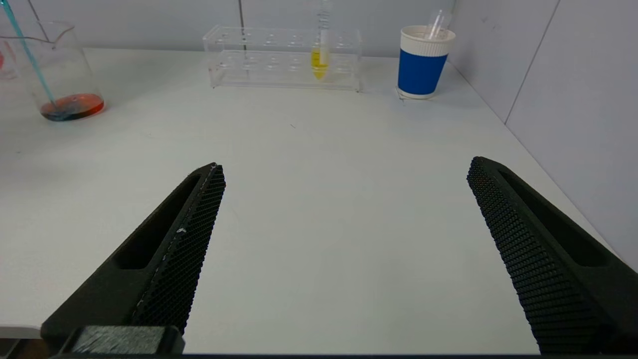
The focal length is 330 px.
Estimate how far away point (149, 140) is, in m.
0.390
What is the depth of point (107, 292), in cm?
7.0
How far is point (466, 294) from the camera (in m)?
0.242
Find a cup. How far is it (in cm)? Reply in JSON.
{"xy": [424, 51], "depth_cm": 45.0}
